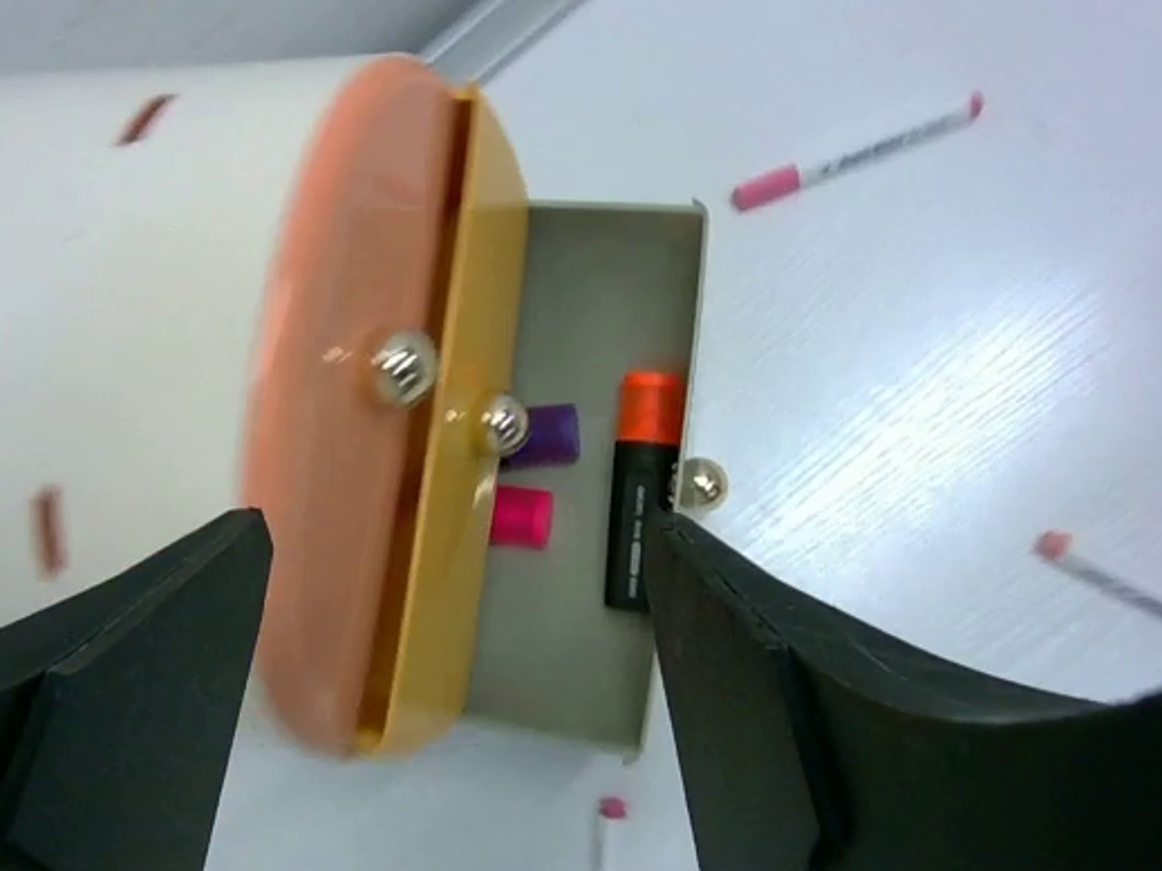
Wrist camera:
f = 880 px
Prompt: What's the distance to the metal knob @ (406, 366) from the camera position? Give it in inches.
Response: 9.4

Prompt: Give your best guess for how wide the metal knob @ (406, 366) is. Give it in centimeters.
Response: 1.7

